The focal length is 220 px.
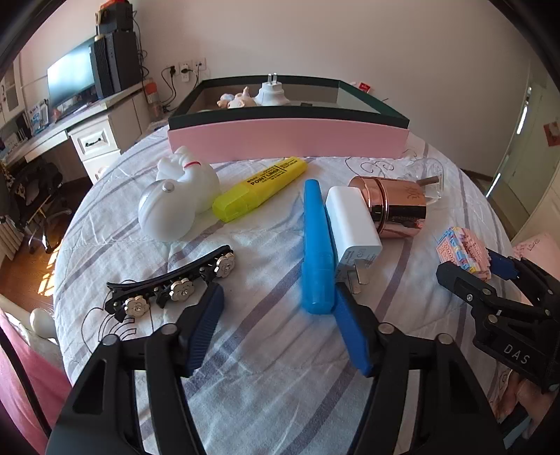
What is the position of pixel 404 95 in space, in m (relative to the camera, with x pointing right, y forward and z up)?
(0.970, 1.174, 1.021)

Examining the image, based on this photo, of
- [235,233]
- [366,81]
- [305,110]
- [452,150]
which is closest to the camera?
[235,233]

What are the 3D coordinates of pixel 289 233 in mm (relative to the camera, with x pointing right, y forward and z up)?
(10, 153, -2)

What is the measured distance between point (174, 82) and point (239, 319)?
1.452 metres

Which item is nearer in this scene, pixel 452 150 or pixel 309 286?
pixel 309 286

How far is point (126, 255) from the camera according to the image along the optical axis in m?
0.132

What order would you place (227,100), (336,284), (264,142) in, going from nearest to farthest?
(336,284)
(264,142)
(227,100)

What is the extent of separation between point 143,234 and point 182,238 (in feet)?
0.118

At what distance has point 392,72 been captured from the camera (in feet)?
3.435

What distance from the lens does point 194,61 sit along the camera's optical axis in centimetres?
93.3

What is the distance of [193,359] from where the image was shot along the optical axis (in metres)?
0.065

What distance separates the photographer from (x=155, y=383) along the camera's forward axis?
0.148ft

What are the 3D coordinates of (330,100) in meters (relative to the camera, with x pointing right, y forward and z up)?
(0.115, 0.383, 0.273)

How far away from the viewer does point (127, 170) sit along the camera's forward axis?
0.681 feet

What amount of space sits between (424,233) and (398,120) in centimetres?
14.5

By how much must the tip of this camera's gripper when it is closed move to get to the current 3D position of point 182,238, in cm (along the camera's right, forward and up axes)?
(-6.8, 1.6, 2.9)

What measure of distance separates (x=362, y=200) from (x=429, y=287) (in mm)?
82

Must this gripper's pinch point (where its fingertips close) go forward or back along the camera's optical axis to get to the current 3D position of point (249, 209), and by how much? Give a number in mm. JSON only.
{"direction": "forward", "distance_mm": 34}

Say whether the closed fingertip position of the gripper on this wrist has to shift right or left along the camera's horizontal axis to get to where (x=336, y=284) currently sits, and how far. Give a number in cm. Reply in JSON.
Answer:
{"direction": "right", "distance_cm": 3.3}

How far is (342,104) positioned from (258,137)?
27.5cm

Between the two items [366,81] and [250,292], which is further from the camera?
[366,81]

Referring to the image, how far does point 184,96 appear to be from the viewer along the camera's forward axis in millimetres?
1086

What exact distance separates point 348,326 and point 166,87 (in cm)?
151.0

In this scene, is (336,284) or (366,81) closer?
(336,284)

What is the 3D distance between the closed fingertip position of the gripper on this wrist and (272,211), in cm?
6.2

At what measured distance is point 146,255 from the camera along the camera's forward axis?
0.133 metres

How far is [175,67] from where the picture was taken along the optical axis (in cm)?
92.9
